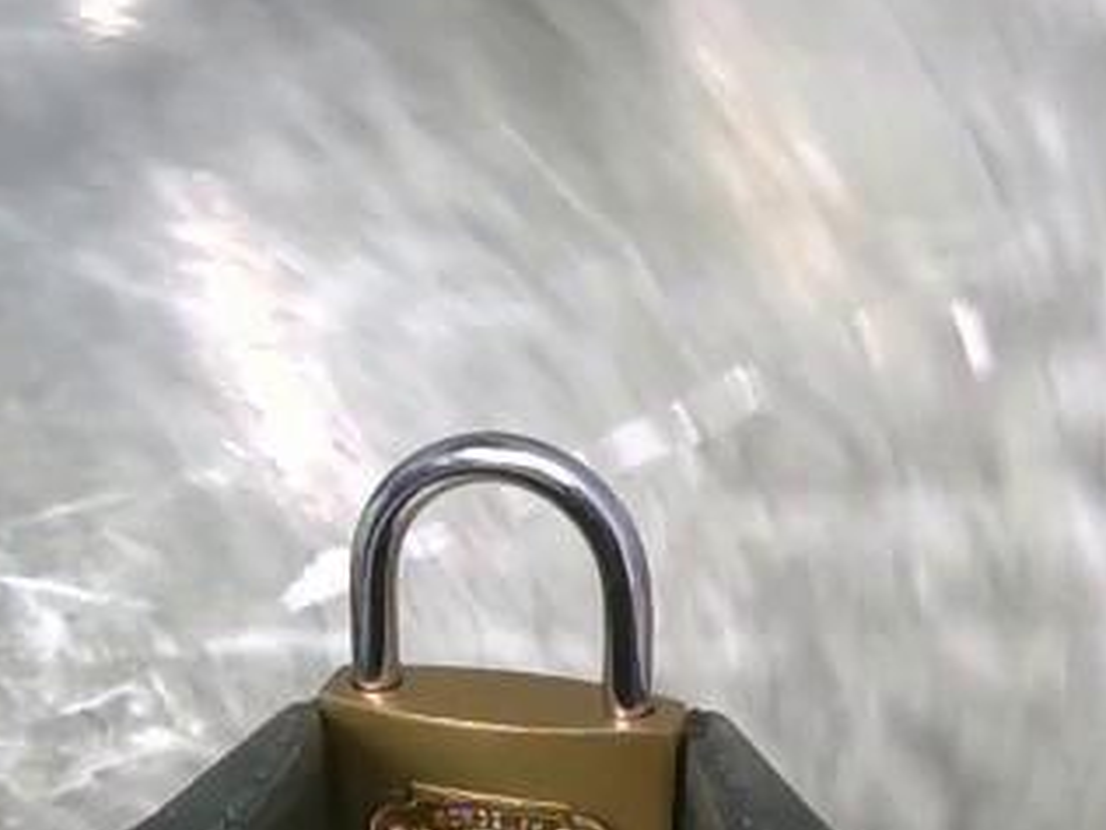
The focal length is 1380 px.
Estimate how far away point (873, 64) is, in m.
0.27
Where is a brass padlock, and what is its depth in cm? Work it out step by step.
Pixel: (502, 796)
Edges: (320, 702), (679, 726)
Size in the image = √((679 - 320)² + (726 - 702)²) = 360 px
Actual size ≈ 3.6 cm
Distance from the camera = focal length · actual size / size in the image = 1380 · 3.6 / 360 = 13.8 cm
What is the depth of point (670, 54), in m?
0.28
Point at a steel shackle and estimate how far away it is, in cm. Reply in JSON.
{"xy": [477, 457], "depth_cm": 13.0}
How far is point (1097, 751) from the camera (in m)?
0.28
